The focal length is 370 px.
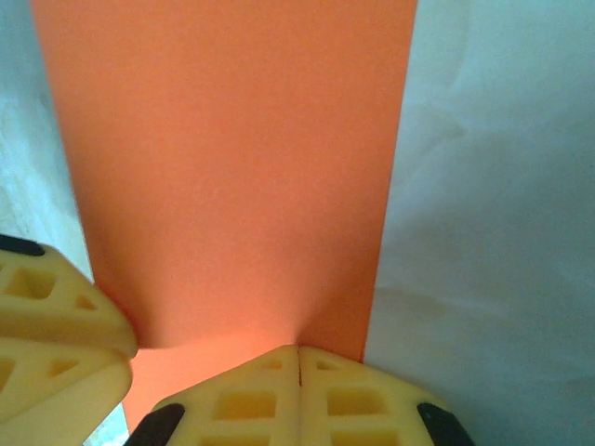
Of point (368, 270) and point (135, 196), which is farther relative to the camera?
point (135, 196)

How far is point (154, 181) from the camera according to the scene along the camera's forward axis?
0.316 feet

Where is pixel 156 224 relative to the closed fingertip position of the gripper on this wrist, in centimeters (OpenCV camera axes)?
(-4.0, -3.6, 0.9)

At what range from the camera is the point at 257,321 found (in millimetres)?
95

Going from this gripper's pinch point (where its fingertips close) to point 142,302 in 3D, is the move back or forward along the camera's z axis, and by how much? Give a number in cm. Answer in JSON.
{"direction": "forward", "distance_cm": 2.3}

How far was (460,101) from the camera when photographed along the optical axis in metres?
0.054

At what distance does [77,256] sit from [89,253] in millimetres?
74

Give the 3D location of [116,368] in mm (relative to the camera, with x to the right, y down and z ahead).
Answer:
(-44, 35, 88)

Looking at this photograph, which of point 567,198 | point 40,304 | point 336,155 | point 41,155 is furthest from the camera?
point 41,155

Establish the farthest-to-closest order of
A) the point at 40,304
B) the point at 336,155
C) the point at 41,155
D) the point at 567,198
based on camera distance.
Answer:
the point at 41,155, the point at 40,304, the point at 336,155, the point at 567,198

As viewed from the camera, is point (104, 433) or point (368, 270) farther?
point (104, 433)

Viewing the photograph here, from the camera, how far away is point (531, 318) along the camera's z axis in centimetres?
5.6

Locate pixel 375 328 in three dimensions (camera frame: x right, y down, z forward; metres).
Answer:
(0.016, 0.021, 0.075)

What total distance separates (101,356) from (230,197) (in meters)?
0.049

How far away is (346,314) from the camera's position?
0.079 metres

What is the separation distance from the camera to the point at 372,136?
6.4 cm

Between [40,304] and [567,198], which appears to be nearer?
[567,198]

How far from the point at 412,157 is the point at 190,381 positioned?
0.101 metres

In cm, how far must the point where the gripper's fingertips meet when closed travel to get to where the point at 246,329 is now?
1.7

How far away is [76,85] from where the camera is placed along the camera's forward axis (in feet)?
0.310

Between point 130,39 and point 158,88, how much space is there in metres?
0.012

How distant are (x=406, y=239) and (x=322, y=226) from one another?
0.018 metres

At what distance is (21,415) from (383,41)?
0.097 meters

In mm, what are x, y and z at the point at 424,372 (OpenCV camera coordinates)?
(25, 28, 71)

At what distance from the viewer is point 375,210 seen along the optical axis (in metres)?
0.067

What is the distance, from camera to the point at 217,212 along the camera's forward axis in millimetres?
90

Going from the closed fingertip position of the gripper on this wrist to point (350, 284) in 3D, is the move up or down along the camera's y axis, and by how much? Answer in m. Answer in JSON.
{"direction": "up", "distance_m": 0.023}
